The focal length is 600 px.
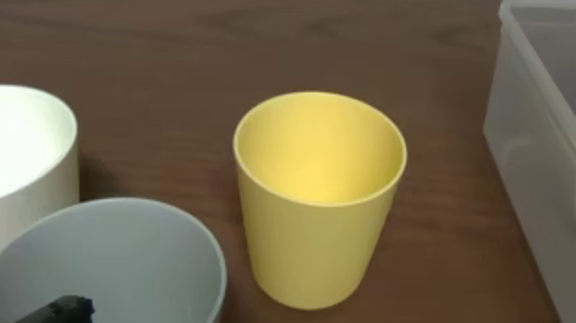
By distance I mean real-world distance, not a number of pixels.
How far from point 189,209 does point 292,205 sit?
123 millimetres

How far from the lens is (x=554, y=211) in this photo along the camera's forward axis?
0.29 m

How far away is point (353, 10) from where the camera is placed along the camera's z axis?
1.806ft

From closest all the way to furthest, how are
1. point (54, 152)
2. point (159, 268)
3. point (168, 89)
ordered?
1. point (159, 268)
2. point (54, 152)
3. point (168, 89)

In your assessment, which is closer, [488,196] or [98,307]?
[98,307]

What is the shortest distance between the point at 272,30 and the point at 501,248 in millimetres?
276

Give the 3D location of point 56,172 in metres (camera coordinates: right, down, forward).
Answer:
(-0.090, 0.004, 0.252)

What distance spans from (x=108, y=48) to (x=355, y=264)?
28.6cm

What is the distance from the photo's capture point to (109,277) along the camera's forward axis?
0.25 metres

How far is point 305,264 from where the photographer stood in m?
0.27

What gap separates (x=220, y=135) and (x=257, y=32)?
0.14 m

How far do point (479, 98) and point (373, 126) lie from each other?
0.669ft

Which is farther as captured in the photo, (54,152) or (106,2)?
(106,2)

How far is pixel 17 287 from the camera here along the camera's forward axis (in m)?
0.22

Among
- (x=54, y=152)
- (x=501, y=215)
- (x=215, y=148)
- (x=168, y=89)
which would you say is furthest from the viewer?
(x=168, y=89)

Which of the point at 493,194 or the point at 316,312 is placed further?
the point at 493,194

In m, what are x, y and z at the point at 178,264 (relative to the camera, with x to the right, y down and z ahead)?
(-0.040, 0.038, 0.237)

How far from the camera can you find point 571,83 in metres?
0.39

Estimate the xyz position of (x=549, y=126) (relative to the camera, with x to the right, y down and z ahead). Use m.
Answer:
(0.129, -0.017, 0.282)

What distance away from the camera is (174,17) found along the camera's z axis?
1.701 ft

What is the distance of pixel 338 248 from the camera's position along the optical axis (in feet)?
0.86

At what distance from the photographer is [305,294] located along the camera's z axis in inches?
11.34

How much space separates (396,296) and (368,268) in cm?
2.2
